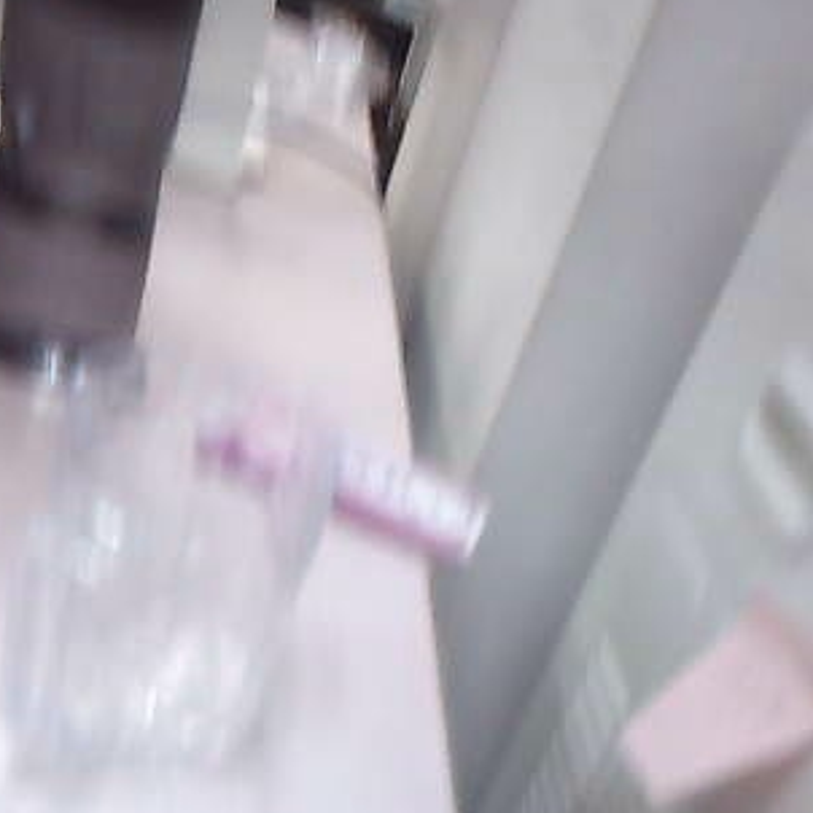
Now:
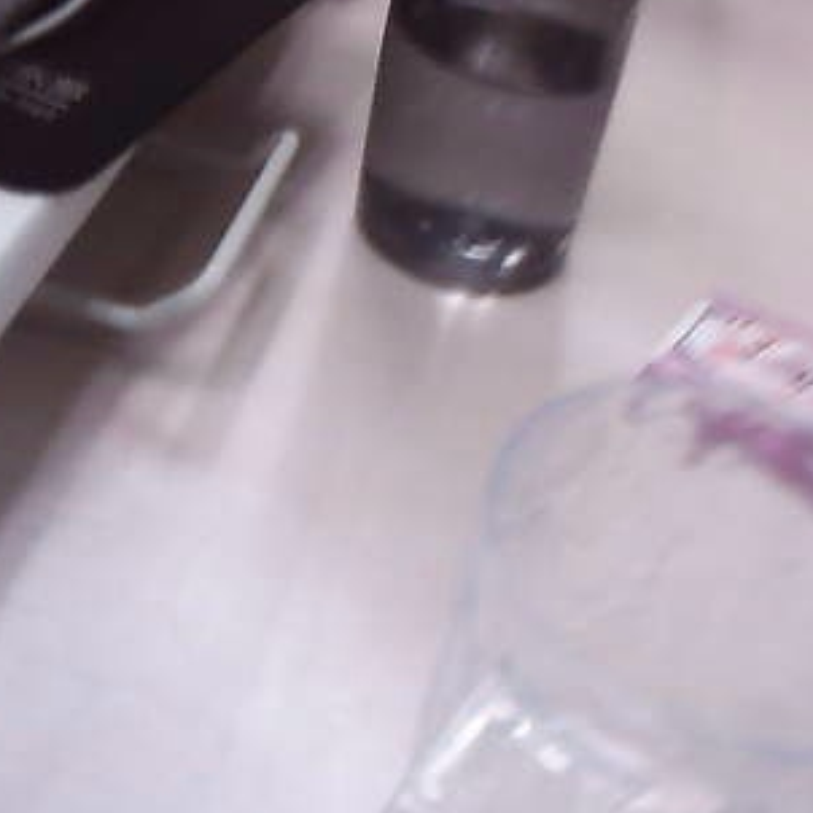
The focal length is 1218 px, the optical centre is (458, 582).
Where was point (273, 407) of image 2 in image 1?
out of view
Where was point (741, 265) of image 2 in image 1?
[258, 381]
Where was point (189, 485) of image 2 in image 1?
out of view
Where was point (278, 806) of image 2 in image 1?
out of view
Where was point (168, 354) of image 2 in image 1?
out of view
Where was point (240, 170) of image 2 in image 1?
out of view
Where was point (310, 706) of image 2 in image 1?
out of view
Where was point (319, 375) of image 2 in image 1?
out of view
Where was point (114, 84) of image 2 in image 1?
out of view
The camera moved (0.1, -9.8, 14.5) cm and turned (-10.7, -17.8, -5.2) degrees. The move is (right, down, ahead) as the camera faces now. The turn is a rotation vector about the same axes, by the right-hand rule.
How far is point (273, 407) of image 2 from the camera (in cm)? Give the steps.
Same point in image 1: out of view, so can't triangulate
Depth by eye ≈ 32.7 cm
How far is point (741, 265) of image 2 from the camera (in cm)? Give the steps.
Same point in image 1: (258, 381)
Lens distortion: small
Without the rotation = (258, 381) rotated by (10.7, 17.8, 5.2) degrees = (671, 135)
Parallax in y = 135 - 265 = -130 px
Pixels from centre = 135 - 582 = -447 px
Depth = (focal length · move down - pixels from centre · move ahead) / parallax = (1218 · (-9.8) - (-447) · 14.5) / (-130) = (-11936.4 - (-6481.5)) / (-130) = -5454.9 / (-130) = 42.0 cm
